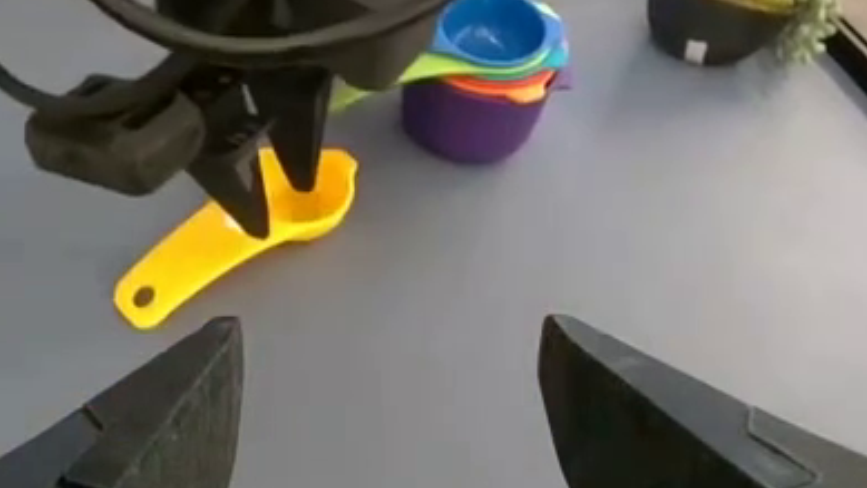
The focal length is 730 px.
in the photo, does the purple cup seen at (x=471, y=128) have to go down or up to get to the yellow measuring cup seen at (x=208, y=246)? down
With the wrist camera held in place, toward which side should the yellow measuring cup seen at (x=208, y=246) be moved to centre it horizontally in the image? right
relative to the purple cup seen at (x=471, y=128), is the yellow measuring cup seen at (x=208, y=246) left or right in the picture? left
